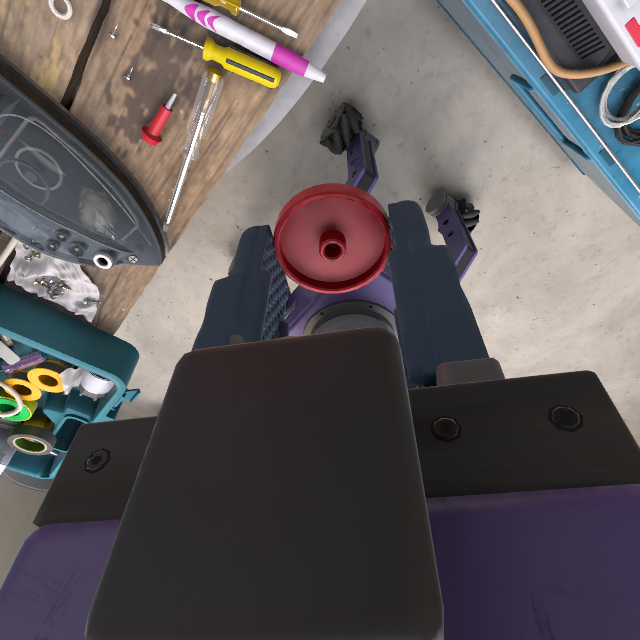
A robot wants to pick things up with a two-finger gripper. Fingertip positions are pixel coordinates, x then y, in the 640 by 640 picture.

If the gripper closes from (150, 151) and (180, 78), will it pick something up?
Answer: Yes

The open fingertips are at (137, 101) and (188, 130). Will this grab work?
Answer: No

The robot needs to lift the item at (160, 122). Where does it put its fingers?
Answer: [[140, 152], [187, 73]]

